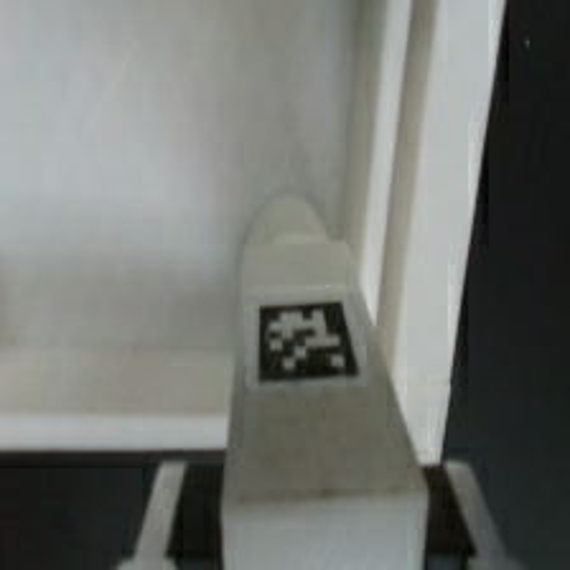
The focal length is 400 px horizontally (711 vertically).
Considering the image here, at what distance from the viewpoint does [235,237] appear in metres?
0.146

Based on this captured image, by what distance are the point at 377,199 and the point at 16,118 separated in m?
0.116

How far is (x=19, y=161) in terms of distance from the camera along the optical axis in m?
0.132

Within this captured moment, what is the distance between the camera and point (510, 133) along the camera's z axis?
0.153m

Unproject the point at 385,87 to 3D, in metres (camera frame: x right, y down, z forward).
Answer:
(0.028, -0.032, 0.118)

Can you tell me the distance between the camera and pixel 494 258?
163 millimetres

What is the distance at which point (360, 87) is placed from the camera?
13.7 centimetres

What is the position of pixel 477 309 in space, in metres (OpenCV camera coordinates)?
(0.078, 0.007, 0.166)

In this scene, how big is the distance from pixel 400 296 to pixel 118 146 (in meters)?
0.097

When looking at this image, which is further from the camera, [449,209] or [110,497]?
[110,497]

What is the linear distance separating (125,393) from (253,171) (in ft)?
0.200

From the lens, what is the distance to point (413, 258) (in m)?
0.127

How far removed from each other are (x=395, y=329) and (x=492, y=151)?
0.061 metres

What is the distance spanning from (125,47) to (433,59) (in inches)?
3.75

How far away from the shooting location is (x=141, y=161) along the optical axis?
137 mm

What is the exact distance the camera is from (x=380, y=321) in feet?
0.443

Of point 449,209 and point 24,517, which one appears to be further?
point 24,517

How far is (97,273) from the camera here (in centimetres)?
14.3

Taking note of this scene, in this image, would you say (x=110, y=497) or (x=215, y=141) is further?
(x=110, y=497)

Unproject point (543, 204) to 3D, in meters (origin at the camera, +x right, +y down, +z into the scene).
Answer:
(0.102, -0.017, 0.161)
